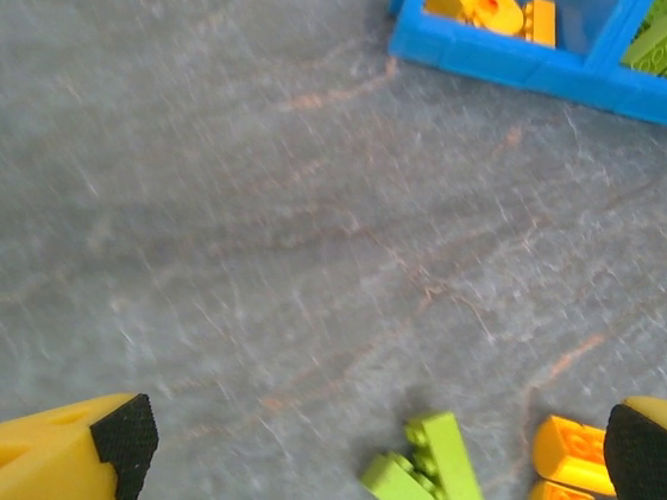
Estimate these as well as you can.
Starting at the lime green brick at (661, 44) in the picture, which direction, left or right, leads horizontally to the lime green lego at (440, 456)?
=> Left.
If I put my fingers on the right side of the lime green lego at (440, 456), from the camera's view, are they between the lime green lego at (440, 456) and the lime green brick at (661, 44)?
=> Yes.
